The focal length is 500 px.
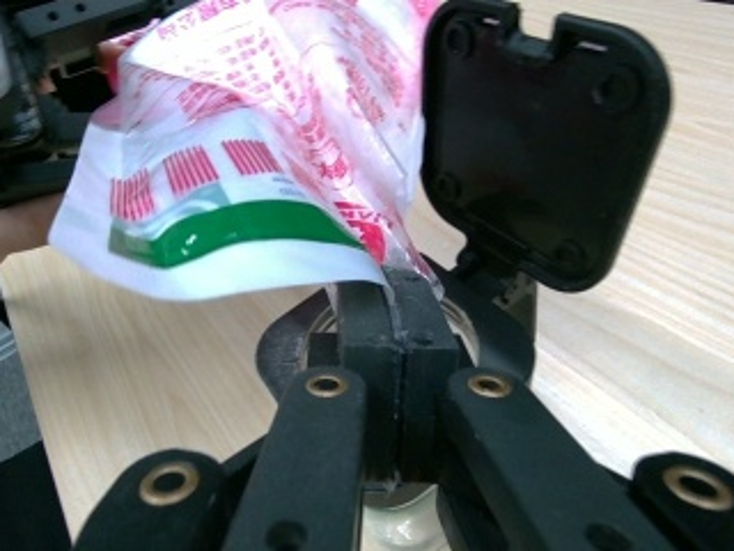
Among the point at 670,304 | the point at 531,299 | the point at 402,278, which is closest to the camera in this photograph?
the point at 402,278

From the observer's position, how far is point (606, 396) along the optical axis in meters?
0.225

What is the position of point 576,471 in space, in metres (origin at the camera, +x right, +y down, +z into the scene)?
(0.023, 0.022, 0.057)

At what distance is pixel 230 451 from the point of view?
0.235 m

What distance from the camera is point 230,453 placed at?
0.769 feet

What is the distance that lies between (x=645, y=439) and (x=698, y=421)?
0.076 ft

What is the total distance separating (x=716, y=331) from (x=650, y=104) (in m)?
0.172

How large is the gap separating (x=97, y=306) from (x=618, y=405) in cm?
30.5

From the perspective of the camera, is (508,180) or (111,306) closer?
(508,180)

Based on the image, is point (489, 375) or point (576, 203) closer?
point (489, 375)

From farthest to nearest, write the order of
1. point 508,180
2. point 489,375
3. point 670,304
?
point 670,304, point 508,180, point 489,375

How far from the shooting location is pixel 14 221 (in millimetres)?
179

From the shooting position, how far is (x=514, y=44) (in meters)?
0.130

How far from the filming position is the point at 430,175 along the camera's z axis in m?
0.182

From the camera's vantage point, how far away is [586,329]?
24.8 centimetres

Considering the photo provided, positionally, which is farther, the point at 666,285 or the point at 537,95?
the point at 666,285

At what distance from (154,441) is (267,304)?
9.6 cm

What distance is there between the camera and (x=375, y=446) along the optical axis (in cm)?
8.3

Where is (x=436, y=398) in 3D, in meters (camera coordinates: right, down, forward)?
(0.011, 0.020, 0.081)

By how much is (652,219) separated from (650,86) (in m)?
0.206

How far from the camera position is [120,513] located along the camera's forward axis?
5.1cm

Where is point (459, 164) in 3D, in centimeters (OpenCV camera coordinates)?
(3.0, -3.7, 16.7)

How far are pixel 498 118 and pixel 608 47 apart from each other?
1.46 inches
